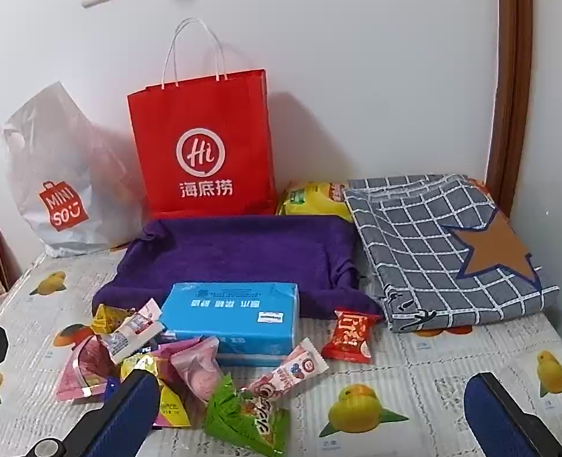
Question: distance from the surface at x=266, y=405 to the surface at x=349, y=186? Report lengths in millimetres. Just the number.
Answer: 457

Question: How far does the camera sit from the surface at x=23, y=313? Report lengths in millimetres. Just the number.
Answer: 479

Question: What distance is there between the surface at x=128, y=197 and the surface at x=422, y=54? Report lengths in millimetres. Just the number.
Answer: 612

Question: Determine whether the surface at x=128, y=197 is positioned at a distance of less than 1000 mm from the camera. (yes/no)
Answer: Yes.

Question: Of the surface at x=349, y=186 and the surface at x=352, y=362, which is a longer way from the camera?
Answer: surface at x=349, y=186

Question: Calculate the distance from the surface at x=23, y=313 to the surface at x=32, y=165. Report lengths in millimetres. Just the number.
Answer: 250

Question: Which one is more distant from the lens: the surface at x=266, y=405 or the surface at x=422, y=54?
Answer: surface at x=422, y=54

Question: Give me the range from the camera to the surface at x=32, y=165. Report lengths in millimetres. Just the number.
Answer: 510

